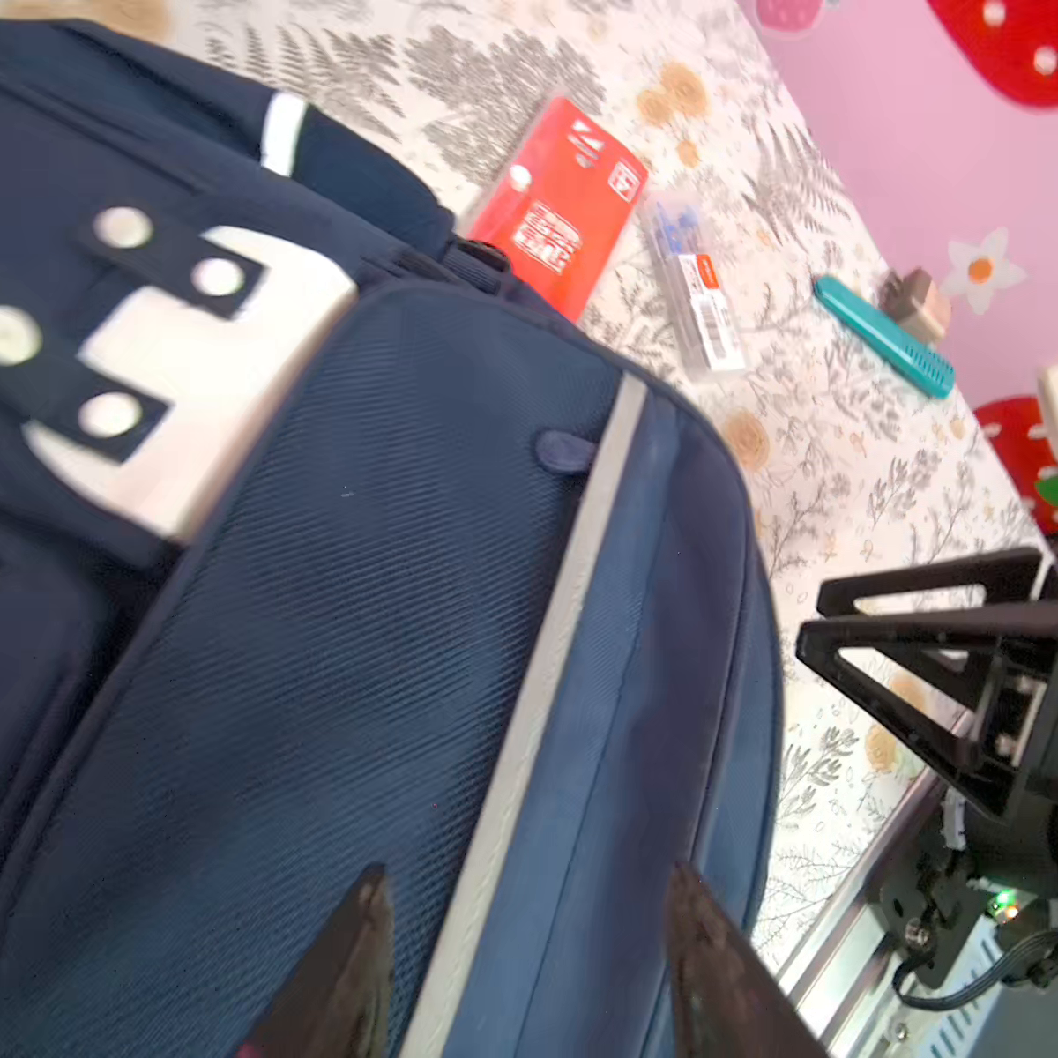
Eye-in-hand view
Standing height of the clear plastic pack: 16 mm
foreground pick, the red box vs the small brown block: The red box
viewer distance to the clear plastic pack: 384 mm
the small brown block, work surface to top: 27 mm
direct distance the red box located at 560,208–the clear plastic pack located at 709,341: 123 mm
